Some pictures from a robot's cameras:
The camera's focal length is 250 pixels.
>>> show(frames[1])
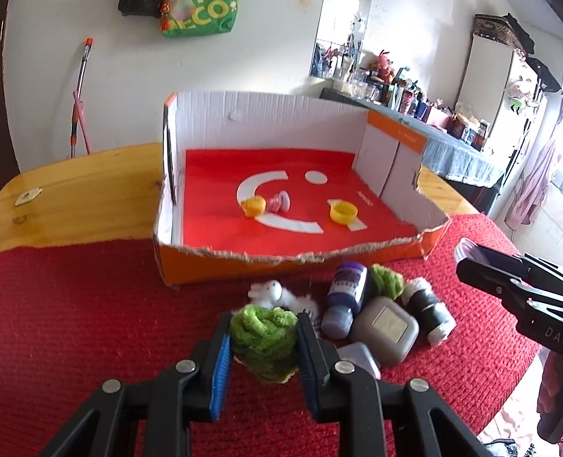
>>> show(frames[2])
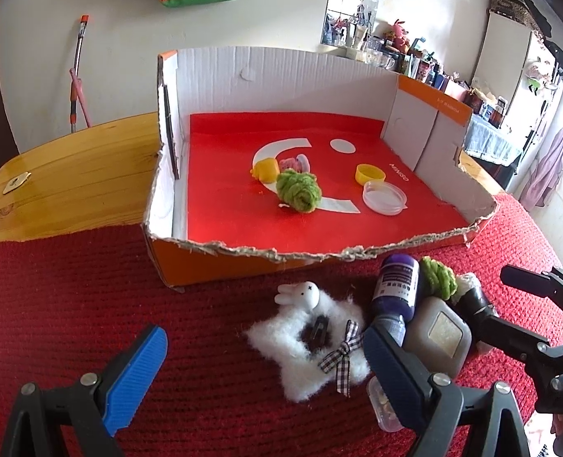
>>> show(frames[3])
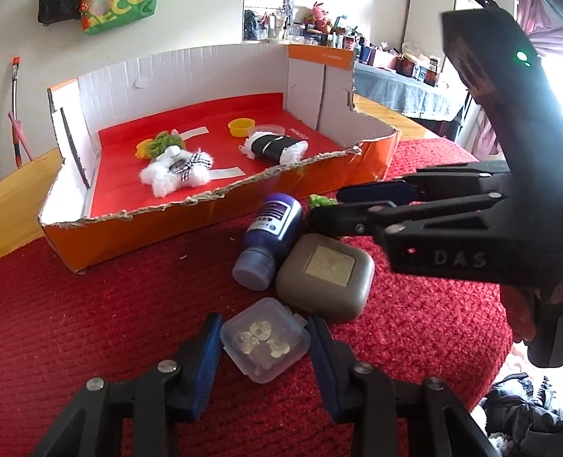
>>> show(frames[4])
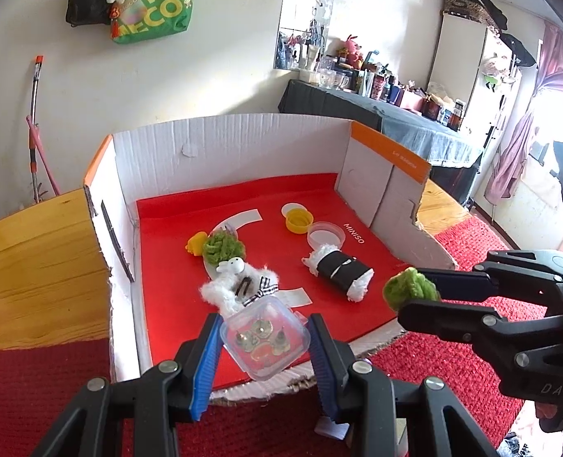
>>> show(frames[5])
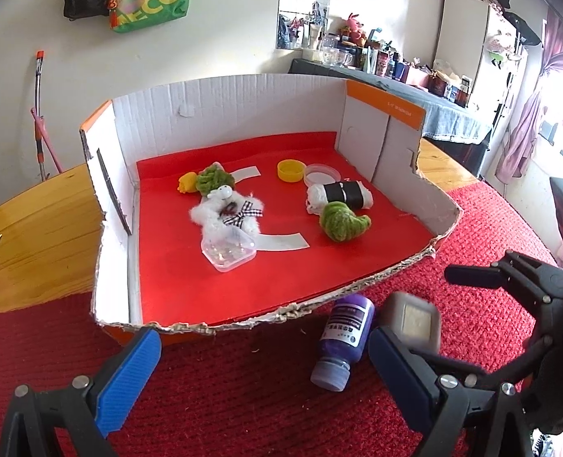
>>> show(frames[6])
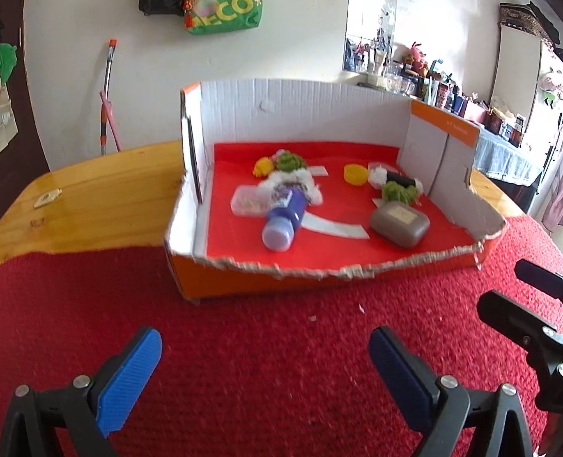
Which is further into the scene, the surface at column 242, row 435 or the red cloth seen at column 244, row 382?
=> the red cloth seen at column 244, row 382
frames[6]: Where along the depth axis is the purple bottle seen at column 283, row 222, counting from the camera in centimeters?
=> 17.8 centimeters
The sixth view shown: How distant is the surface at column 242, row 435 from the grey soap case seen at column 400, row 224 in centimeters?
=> 18.8 centimeters
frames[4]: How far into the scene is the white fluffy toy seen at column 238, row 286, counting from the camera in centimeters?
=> 19.3 centimeters
